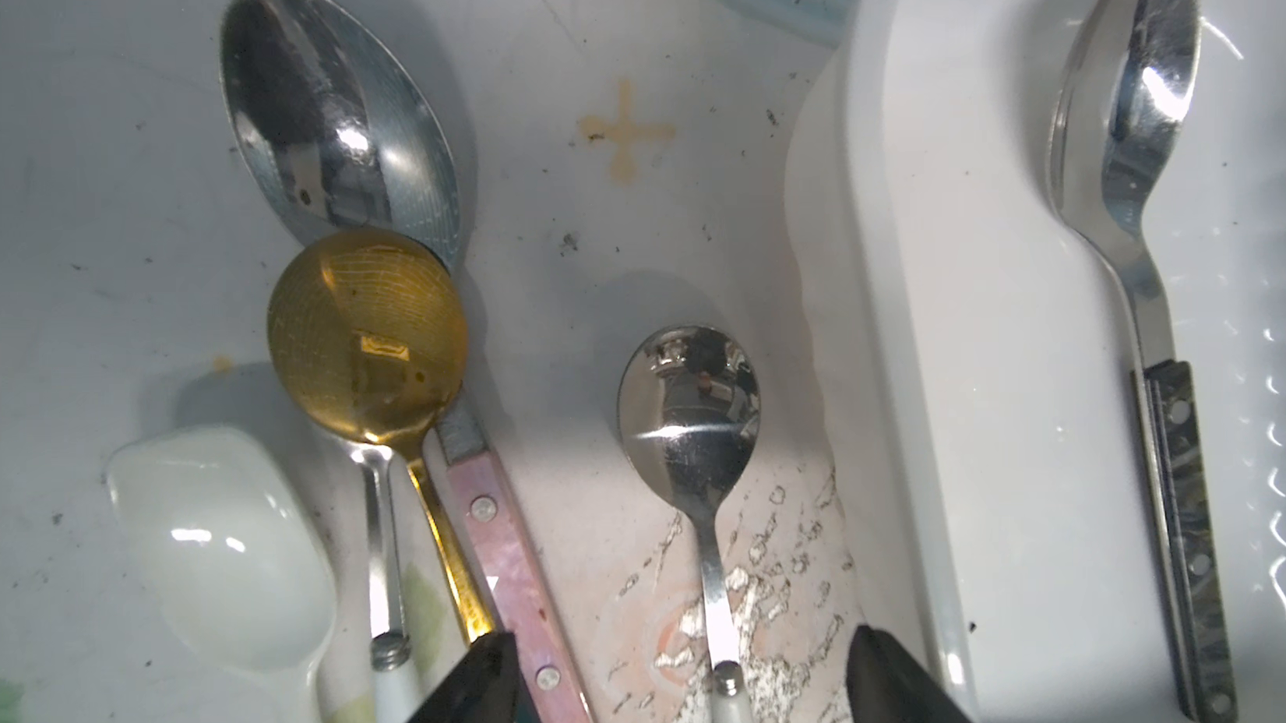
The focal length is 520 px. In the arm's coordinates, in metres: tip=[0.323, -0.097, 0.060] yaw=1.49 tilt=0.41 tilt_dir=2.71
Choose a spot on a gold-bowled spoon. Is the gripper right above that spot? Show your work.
Gold-bowled spoon: pixel (369, 329)
Spot straight below the gripper: (661, 512)
Gap right in the picture ≈ -0.064 m
Gap up in the picture ≈ 0.050 m
Picture right, in the arm's axes = (cos(yaw), sin(yaw)) = (cos(1.49), sin(1.49)) = (0.081, 0.997)
Picture up, in the arm's axes = (-sin(yaw), cos(yaw)) = (-0.997, 0.081)
Move = gap right × picture right + gap up × picture up = -0.064 × (0.081, 0.997) + 0.050 × (-0.997, 0.081) = (-0.055, -0.060) m
Target = tip + move = (0.323, -0.097) + (-0.055, -0.060) = (0.268, -0.157) m
Length of the move = √((-0.055)² + (-0.060)²) = 0.081 m
Lined up (within 0.02 m)? 0.081 ≥ 0.02, so no
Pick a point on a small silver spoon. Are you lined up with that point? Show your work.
Small silver spoon: pixel (688, 403)
Spot straight below the gripper: (661, 512)
Gap right in the picture ≈ 0.005 m
Gap up in the picture ≈ 0.034 m
Picture right, in the arm's axes = (cos(yaw), sin(yaw)) = (cos(1.49), sin(1.49)) = (0.081, 0.997)
Picture up, in the arm's axes = (-sin(yaw), cos(yaw)) = (-0.997, 0.081)
Move = gap right × picture right + gap up × picture up = 0.005 × (0.081, 0.997) + 0.034 × (-0.997, 0.081) = (-0.033, 0.008) m
Target = tip + move = (0.323, -0.097) + (-0.033, 0.008) = (0.290, -0.089) m
Length of the move = √((-0.033)² + 0.008²) = 0.034 m
Lined up (within 0.02 m)? 0.034 ≥ 0.02, so no
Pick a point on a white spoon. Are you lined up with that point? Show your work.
White spoon: pixel (227, 557)
Spot straight below the gripper: (661, 512)
Gap right in the picture ≈ -0.100 m
Gap up in the picture ≈ 0.002 m
Picture right, in the arm's axes = (cos(yaw), sin(yaw)) = (cos(1.49), sin(1.49)) = (0.081, 0.997)
Picture up, in the arm's axes = (-sin(yaw), cos(yaw)) = (-0.997, 0.081)
Move = gap right × picture right + gap up × picture up = -0.100 × (0.081, 0.997) + 0.002 × (-0.997, 0.081) = (-0.010, -0.100) m
Target = tip + move = (0.323, -0.097) + (-0.010, -0.100) = (0.313, -0.197) m
Length of the move = √((-0.010)² + (-0.100)²) = 0.100 m
Lined up (within 0.02 m)? 0.100 ≥ 0.02, so no
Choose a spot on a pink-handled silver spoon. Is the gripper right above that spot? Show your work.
Pink-handled silver spoon: pixel (331, 110)
Spot straight below the gripper: (661, 512)
Gap right in the picture ≈ -0.066 m
Gap up in the picture ≈ 0.091 m
Picture right, in the arm's axes = (cos(yaw), sin(yaw)) = (cos(1.49), sin(1.49)) = (0.081, 0.997)
Picture up, in the arm's axes = (-sin(yaw), cos(yaw)) = (-0.997, 0.081)
Move = gap right × picture right + gap up × picture up = -0.066 × (0.081, 0.997) + 0.091 × (-0.997, 0.081) = (-0.096, -0.058) m
Target = tip + move = (0.323, -0.097) + (-0.096, -0.058) = (0.227, -0.155) m
Length of the move = √((-0.096)² + (-0.058)²) = 0.112 m
Lined up (within 0.02 m)? 0.112 ≥ 0.02, so no
